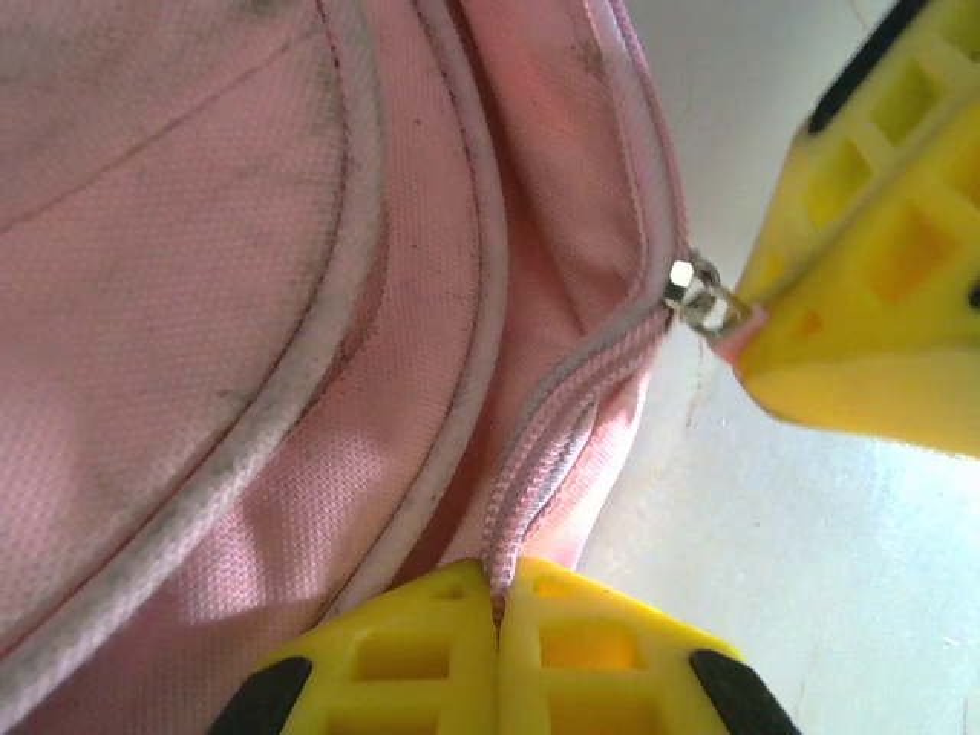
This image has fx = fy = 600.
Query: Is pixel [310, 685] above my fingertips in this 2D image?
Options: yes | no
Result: no
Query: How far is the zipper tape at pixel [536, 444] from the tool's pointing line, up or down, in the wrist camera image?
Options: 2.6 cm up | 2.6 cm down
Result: 2.6 cm up
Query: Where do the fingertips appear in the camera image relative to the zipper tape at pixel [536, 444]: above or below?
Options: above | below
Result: below
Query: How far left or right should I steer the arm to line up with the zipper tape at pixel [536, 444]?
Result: 0.5 cm right
